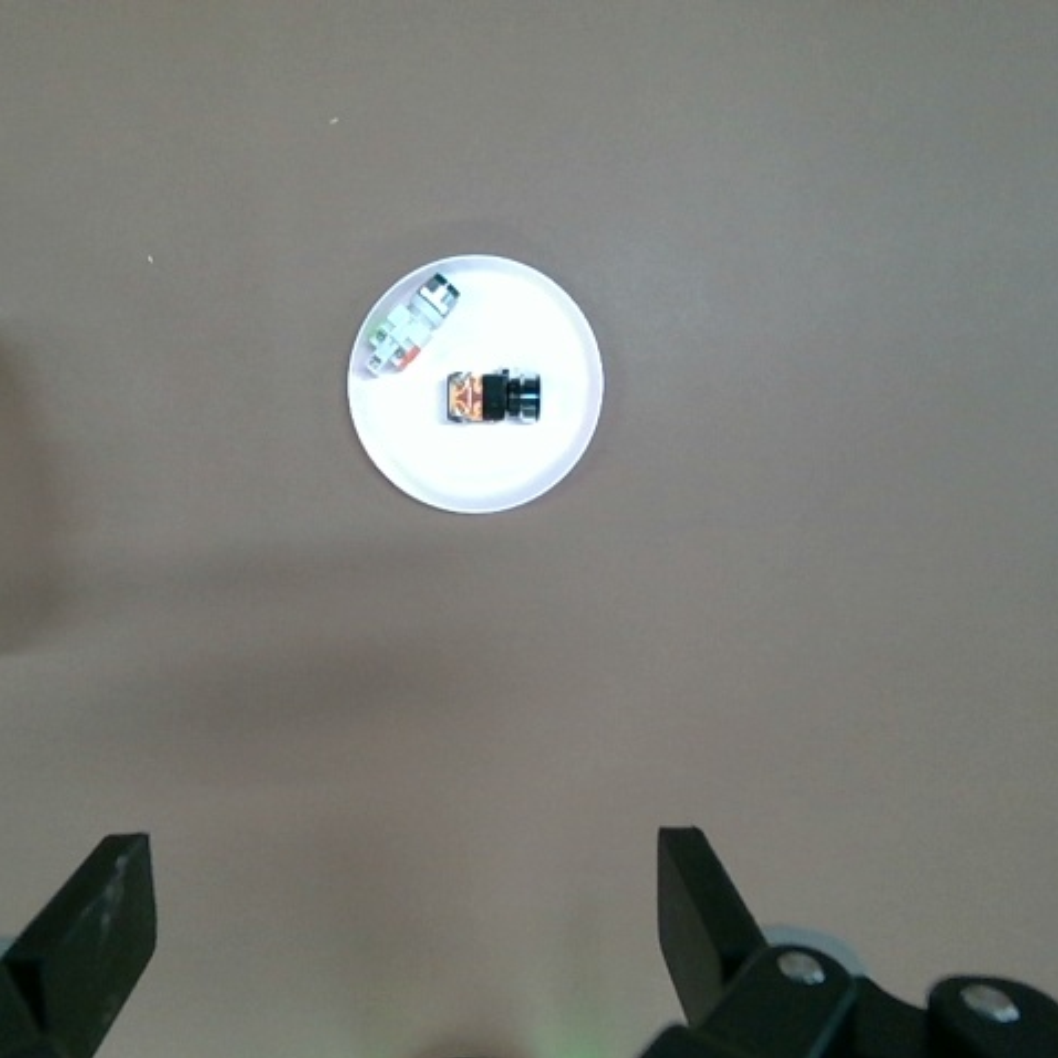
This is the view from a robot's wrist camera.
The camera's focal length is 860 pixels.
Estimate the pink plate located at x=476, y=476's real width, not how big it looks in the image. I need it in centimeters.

I'd say 18.5 cm.

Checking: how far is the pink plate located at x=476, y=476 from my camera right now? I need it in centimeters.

Around 64.4 cm.

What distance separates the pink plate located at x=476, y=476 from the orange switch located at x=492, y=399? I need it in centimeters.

Close to 6.1 cm.

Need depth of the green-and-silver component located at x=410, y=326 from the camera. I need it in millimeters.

598 mm or so.

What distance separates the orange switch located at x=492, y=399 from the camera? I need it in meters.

0.617 m, roughly.

